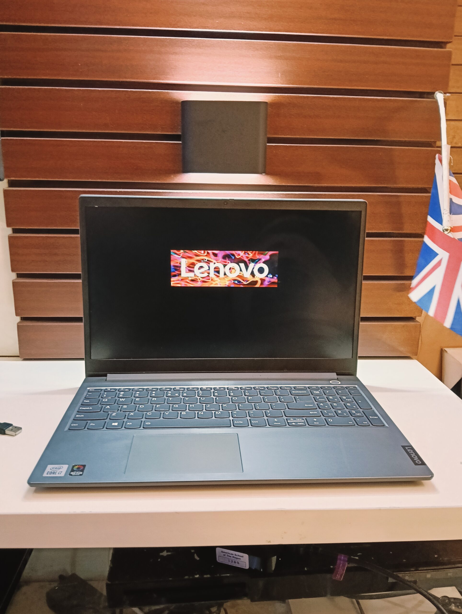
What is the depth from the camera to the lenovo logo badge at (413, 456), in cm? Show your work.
Edge pixels: (405, 445), (421, 465)
Actual size parallel to the image plane ≈ 2.5 cm
Apparent size = √((421 − 405)² + (465 − 445)²) = 26 px
Focal length ≈ 480 px
Depth = focal length × actual size ÷ apparent size = 480 × 2.5 ÷ 26 = 46.2 cm
